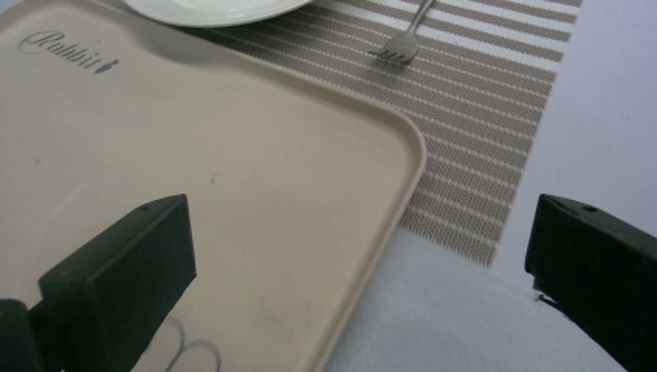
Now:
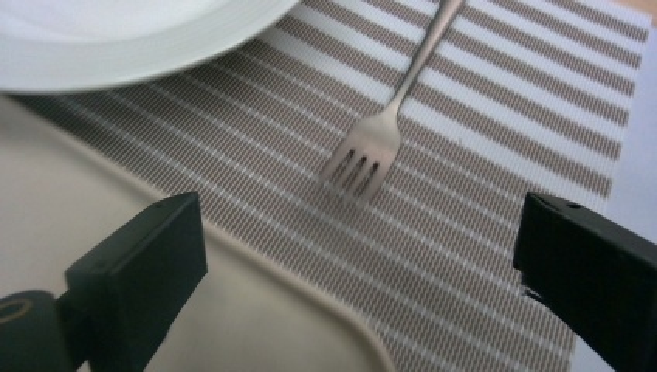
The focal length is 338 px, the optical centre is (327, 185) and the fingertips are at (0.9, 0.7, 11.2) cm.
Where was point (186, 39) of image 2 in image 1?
out of view
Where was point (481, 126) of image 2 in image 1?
[470, 34]
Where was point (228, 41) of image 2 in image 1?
out of view
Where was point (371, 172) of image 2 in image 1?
[400, 62]
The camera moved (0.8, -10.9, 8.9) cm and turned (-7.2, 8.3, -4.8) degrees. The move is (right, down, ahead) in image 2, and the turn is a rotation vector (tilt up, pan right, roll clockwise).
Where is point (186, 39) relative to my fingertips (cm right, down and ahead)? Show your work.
Match in image 1: out of view, so can't triangulate
Estimated depth ≈ 12.5 cm
Right of the camera = (x − centre x) × depth / focal length = (186 − 327) × 12.5 / 338 = -5.2 cm
Down from the camera = (y − centre y) × depth / focal length = (39 − 185) × 12.5 / 338 = -5.4 cm
From the fingertips = (right, down, depth) − fingertips = (-5.2, -5.4, 12.5) − (0.9, 0.7, 11.2) = (-6.1, -6.1, 1.3) cm
Between the fingers? no
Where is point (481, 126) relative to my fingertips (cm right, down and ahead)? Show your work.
Match in image 1: (470, 34)
Lens distortion: small
Without the rotation = (470, 34) rotated by (7.2, -8.3, 4.8) degrees = (436, 1)
Disparity in y = 1 − 126 = -125 px
Pixels from centre = 1 − 185 = -184 px
Depth = (focal length × move down − pixels from centre × move ahead) / disparity = (338 × (-10.9) − (-184) × 8.9) / (-125) = (-3684.2 − (-1637.6)) / (-125) = -2046.6 / (-125) = 16.4 cm
Right of the camera = (x − centre x) × depth / focal length = (481 − 327) × 16.4 / 338 = 7.5 cm
Down from the camera = (y − centre y) × depth / focal length = (126 − 185) × 16.4 / 338 = -2.9 cm
From the fingertips = (right, down, depth) − fingertips = (7.5, -2.9, 16.4) − (0.9, 0.7, 11.2) = (6.6, -3.6, 5.2) cm
Between the fingers? no
